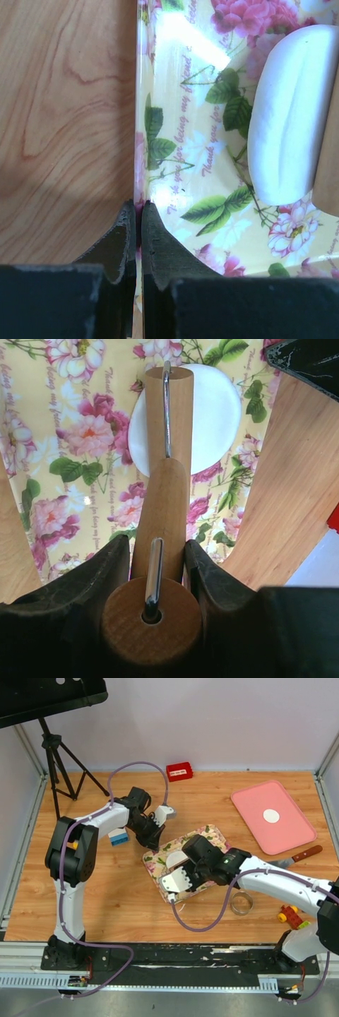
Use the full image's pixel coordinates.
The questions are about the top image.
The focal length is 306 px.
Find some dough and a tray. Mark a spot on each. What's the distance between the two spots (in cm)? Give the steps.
Dough: at (290, 112), depth ≈ 14.0 cm
Tray: at (191, 162), depth ≈ 15.2 cm
Gap in the image plane ≈ 4.9 cm
Depth gap = 15.2 − 14.0 = 1.2 cm
Straight-line distance = √(gap in the image plane² + depth gap²) = √(4.9² + 1.2²) = 5.0 cm
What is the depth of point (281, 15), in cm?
14.1
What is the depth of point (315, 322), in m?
0.030
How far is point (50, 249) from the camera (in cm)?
14.7
